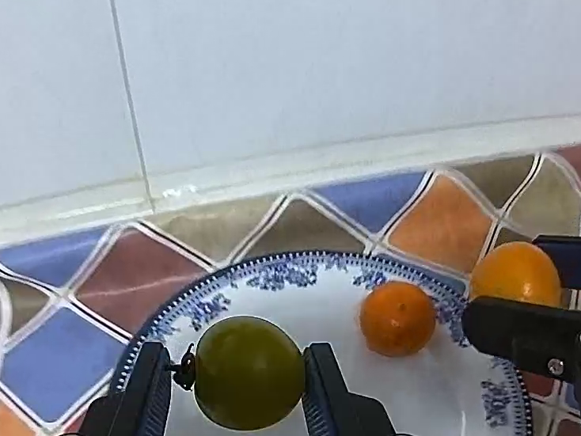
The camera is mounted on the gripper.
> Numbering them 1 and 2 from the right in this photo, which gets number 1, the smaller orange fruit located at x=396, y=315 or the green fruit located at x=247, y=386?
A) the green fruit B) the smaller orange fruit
B
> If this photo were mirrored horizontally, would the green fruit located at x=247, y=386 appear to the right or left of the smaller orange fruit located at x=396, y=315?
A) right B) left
A
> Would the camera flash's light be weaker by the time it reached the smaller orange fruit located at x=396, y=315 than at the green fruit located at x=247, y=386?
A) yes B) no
A
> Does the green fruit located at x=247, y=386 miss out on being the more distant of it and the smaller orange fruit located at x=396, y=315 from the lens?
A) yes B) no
A
